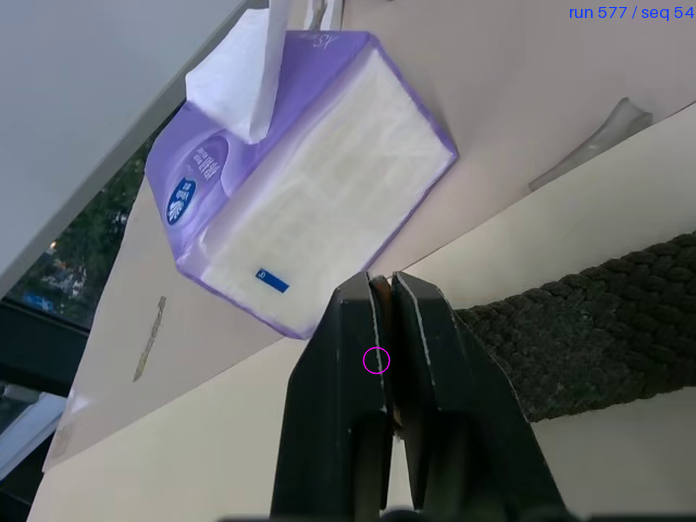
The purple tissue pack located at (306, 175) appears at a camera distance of 0.134 meters.
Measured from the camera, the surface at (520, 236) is 0.127 meters away.
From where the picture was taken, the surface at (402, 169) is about 0.147 meters away.
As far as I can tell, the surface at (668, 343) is 0.090 meters from the camera.
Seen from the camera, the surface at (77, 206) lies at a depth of 0.659 meters.
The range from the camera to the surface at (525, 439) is 0.061 meters.
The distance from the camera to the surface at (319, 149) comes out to 0.132 meters.
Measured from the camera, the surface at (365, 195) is 0.146 meters away.
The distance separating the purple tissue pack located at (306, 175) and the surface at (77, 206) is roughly 0.666 meters.
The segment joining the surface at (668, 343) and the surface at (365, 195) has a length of 0.092 meters.
